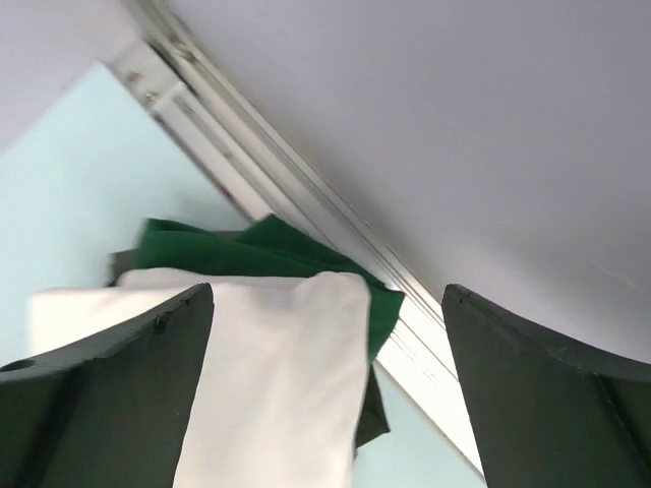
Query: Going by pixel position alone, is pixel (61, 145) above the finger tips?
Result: yes
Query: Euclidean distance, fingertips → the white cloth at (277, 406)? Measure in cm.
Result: 14.9 cm
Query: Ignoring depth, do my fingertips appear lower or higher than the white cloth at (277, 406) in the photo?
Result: higher
